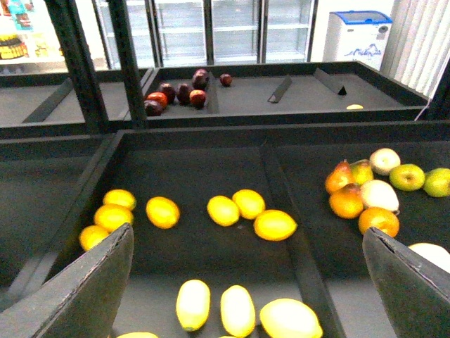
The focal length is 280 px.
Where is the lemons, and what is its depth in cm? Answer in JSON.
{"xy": [275, 224], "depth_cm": 60.8}
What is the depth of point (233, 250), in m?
0.630
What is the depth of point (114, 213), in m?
0.648
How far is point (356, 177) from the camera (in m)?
0.748
